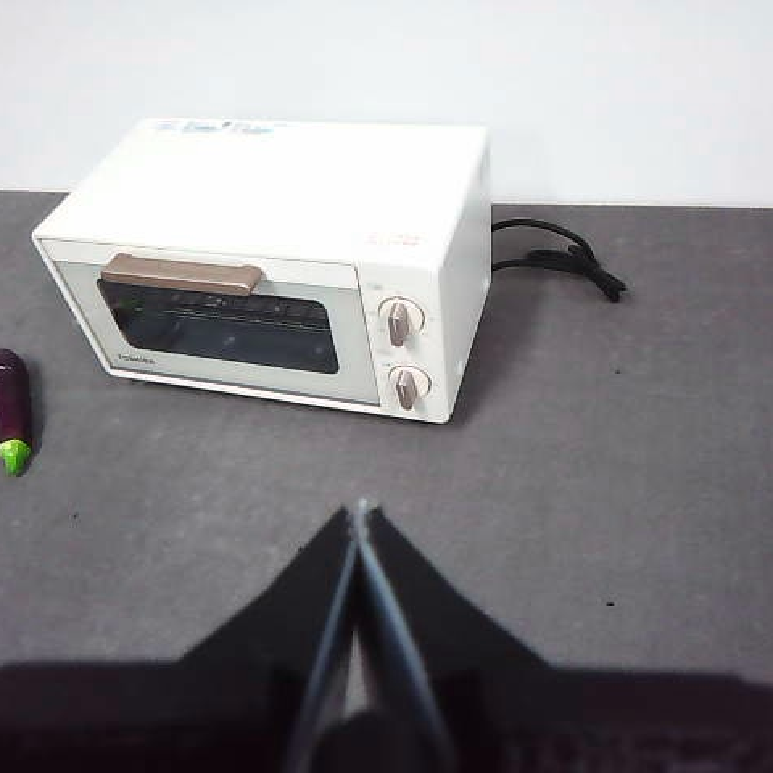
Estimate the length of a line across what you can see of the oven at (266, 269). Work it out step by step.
Actual size ≈ 26.5 cm
Edge pixels: (263, 397), (271, 123)
Size in pixels = sqrt((271 - 263)^2 + (397 - 123)^2) = 274 px
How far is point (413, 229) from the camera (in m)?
0.560
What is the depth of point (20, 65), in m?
0.943
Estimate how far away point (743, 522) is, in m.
0.583
